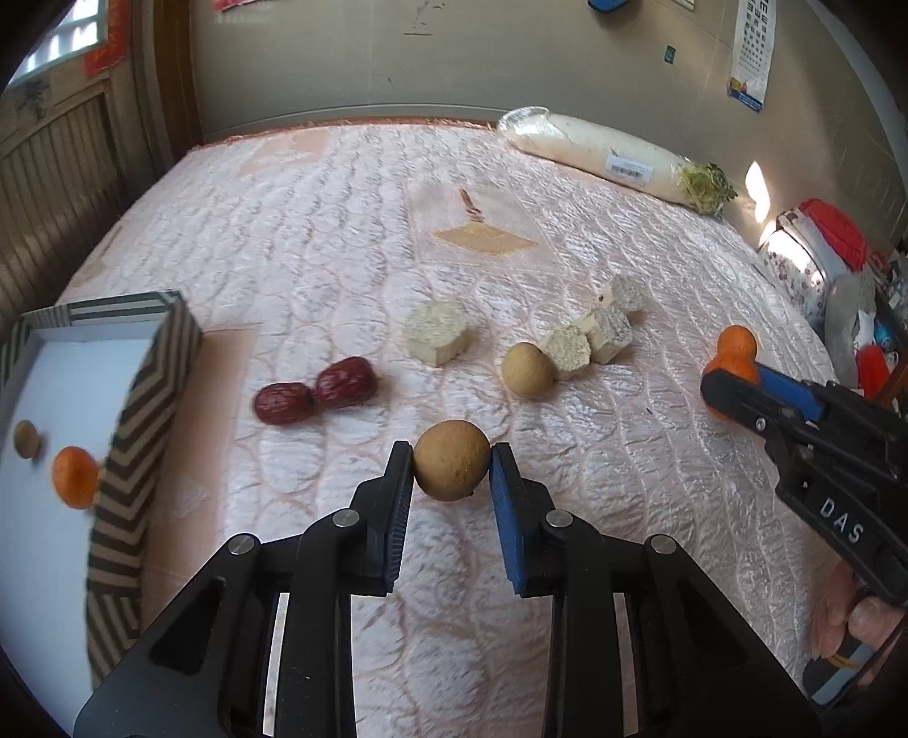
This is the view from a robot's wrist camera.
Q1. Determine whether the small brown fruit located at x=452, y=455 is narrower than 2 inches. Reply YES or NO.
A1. YES

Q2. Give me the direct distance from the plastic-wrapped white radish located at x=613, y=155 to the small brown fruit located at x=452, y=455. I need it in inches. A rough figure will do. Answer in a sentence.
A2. Measured in 3D, the distance from the plastic-wrapped white radish located at x=613, y=155 to the small brown fruit located at x=452, y=455 is 16 inches.

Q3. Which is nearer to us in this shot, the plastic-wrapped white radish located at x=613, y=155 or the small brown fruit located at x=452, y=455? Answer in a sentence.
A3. The nearer to the camera, of the plastic-wrapped white radish located at x=613, y=155 and the small brown fruit located at x=452, y=455, is the small brown fruit.

